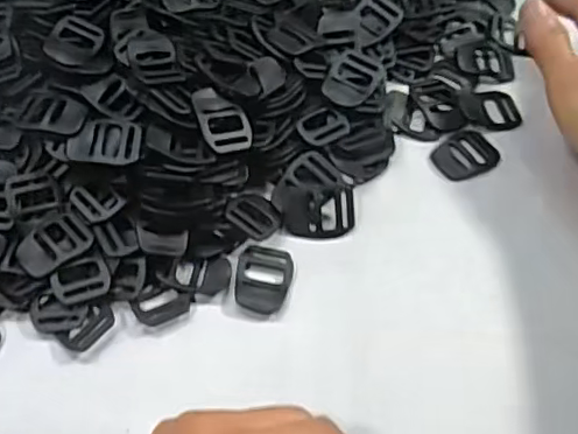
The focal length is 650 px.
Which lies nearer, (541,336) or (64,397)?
(64,397)

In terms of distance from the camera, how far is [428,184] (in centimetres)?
39.6

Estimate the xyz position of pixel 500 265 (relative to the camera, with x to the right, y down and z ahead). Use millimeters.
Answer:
(112, 27, 372)

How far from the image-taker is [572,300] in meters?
0.365

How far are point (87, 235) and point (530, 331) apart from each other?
23.2 centimetres

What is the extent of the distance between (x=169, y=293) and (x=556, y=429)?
0.196 metres

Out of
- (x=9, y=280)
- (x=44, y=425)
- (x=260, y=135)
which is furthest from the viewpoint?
(x=260, y=135)

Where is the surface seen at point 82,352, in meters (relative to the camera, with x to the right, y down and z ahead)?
(-0.103, 0.068, 0.312)

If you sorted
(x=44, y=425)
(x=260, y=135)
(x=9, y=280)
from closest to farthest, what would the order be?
(x=44, y=425), (x=9, y=280), (x=260, y=135)

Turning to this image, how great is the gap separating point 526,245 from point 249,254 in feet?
0.498

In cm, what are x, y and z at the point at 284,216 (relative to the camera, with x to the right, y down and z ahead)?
(-0.3, 0.0, 36.6)

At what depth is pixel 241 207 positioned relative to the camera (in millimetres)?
365

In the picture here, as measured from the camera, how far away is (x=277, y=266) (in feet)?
1.153

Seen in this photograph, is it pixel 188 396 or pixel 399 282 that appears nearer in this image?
pixel 188 396

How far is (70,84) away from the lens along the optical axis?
349 mm

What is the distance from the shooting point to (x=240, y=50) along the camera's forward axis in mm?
379

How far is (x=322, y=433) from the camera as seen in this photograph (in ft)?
0.841

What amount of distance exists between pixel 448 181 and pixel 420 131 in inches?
1.56

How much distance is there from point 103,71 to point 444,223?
209 millimetres

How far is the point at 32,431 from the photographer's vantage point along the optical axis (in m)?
0.286

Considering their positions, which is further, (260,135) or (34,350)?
(260,135)

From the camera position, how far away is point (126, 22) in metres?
0.370

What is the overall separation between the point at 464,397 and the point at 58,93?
0.262m
